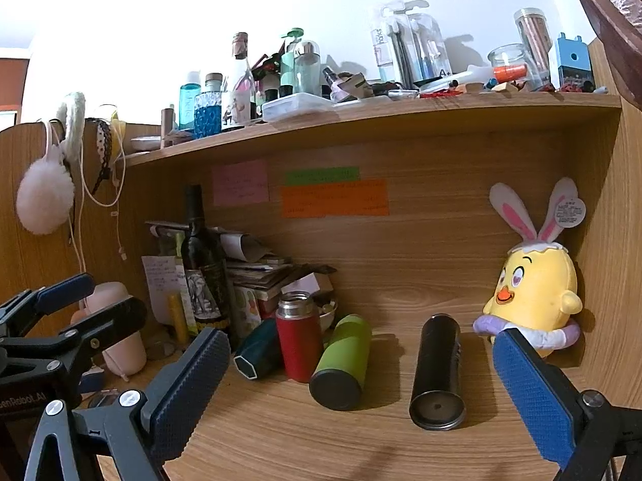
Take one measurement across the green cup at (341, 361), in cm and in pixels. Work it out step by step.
True size: about 6.1 cm
Edges: (323, 352), (366, 373)
Size in the image = sqrt((366 - 323)^2 + (373 - 352)^2) = 48 px
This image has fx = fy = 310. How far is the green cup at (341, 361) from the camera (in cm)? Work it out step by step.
Distance = focal length * true size / size in the image = 310 * 6.1 / 48 = 39.4 cm
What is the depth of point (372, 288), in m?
0.592
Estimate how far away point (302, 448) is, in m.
0.293
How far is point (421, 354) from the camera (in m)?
0.386
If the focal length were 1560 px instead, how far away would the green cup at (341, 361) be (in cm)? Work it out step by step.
Distance = focal length * true size / size in the image = 1560 * 6.1 / 48 = 198.2 cm
